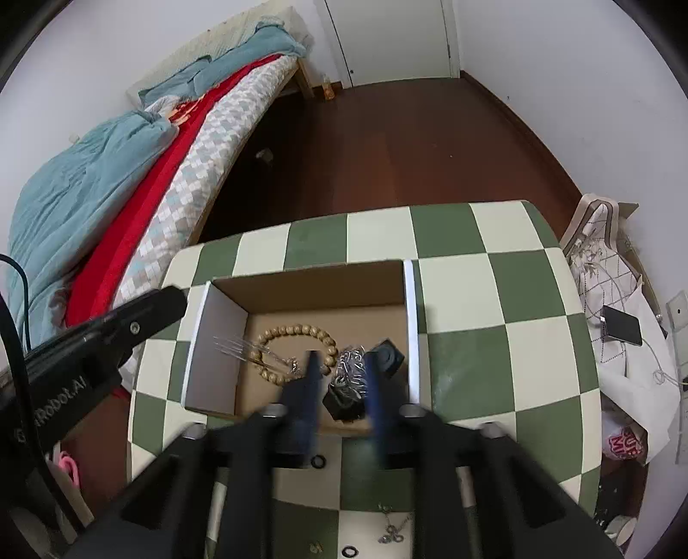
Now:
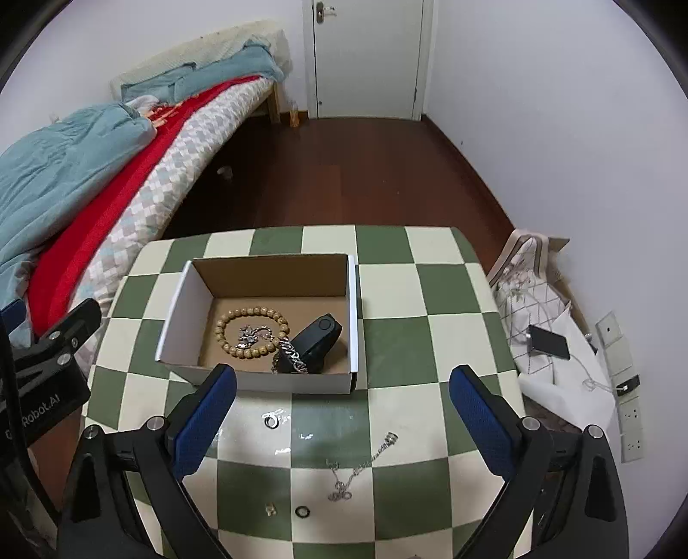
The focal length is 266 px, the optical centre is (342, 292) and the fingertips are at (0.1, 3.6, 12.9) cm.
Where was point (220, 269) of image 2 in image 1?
[250, 287]
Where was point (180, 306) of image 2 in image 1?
[203, 339]
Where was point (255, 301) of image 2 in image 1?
[296, 317]
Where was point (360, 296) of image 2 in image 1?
[423, 302]
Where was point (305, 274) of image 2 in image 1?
[353, 284]
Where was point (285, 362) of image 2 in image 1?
[335, 401]
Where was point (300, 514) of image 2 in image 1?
[346, 554]
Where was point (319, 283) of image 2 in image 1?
[370, 292]
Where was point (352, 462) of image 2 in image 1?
[406, 505]
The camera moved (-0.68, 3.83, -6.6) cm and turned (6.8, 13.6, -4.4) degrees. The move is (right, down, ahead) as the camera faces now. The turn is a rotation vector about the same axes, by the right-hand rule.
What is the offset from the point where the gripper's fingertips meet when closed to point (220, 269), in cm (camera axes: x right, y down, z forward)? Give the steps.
Same point in image 1: (250, 287)
Lens distortion: too large to triangulate
Depth: about 27.4 cm
Right of the camera: about -13.6 cm
Down from the camera: about -2.5 cm
Offset = (right, down, depth) - fingertips = (-13.6, -2.5, 27.4) - (0.1, 3.6, 12.9) = (-13.7, -6.1, 14.5) cm
Between the fingers? no
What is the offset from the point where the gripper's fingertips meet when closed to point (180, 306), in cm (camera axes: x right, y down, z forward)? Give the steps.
Same point in image 1: (203, 339)
Lens distortion: too large to triangulate
Depth: about 23.7 cm
Right of the camera: about -16.7 cm
Down from the camera: about 1.4 cm
Offset = (right, down, depth) - fingertips = (-16.7, 1.4, 23.7) - (0.1, 3.6, 12.9) = (-16.8, -2.2, 10.8) cm
Between the fingers? no
